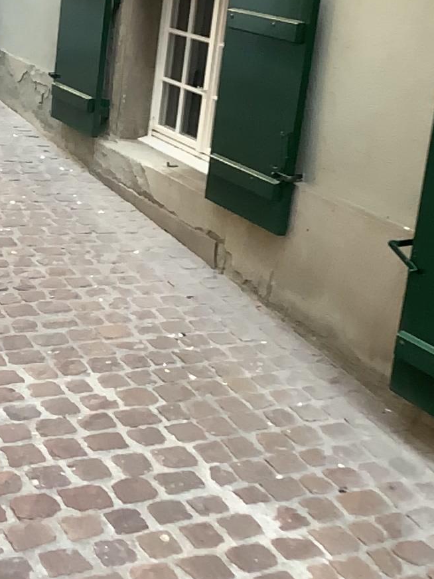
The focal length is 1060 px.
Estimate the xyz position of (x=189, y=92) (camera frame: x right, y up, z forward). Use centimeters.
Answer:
(-12, 86, 458)

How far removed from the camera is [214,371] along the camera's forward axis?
10.4 feet

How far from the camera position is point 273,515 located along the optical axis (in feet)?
8.15

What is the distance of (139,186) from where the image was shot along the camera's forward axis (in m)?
4.54

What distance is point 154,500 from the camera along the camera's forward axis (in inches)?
97.1

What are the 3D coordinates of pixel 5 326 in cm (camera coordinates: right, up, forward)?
(-63, -11, 323)

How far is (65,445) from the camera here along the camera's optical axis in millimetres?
2626

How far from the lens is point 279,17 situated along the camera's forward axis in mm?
3435

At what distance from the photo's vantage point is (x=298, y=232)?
352 cm

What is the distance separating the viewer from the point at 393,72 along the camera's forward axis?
121 inches

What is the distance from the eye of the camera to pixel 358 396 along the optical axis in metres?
3.14
